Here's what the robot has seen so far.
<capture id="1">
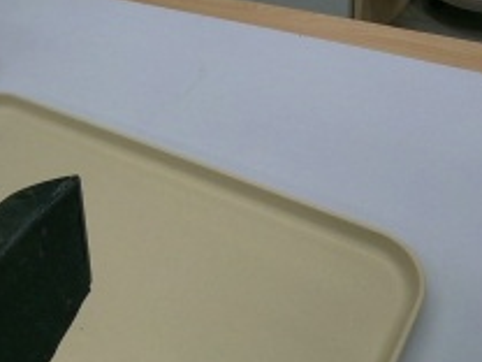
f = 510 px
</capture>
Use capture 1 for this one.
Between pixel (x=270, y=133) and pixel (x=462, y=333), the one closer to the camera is pixel (x=462, y=333).
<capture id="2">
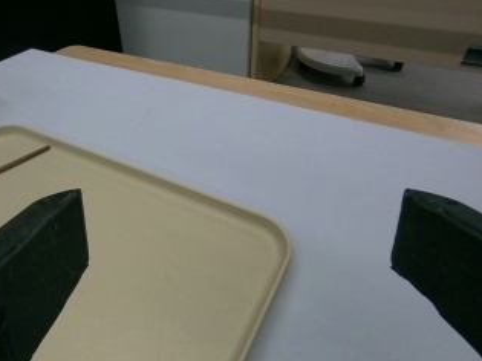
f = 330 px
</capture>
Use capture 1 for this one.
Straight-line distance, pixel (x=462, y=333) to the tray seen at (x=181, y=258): 146 mm.
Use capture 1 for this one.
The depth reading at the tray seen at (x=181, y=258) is 279 mm.
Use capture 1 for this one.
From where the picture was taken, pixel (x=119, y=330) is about 249 mm away.
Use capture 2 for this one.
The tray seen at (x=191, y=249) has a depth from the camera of 262 mm.
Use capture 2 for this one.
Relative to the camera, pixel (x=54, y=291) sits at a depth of 70 mm.
